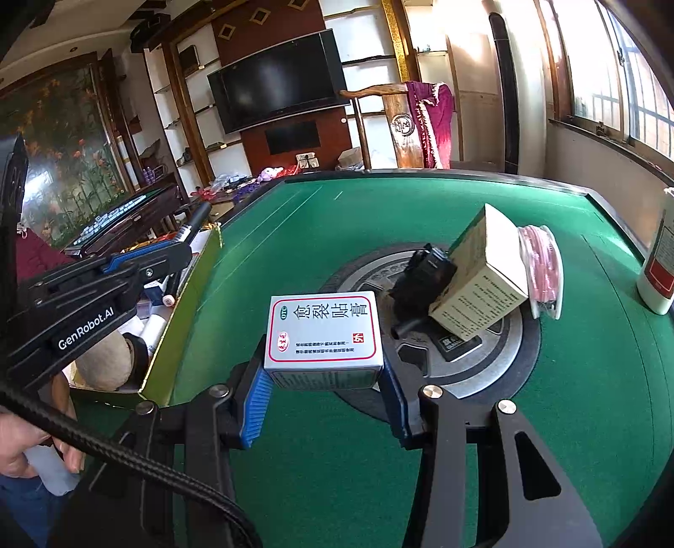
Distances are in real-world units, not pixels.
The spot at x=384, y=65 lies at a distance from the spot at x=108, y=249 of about two thousand two hundred thirty-nine millimetres.
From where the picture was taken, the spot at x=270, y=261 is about three hundred sixty millimetres away.
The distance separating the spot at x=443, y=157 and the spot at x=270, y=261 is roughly nine hundred eighty-two millimetres.
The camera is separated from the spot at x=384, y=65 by one thousand four hundred forty-four millimetres.
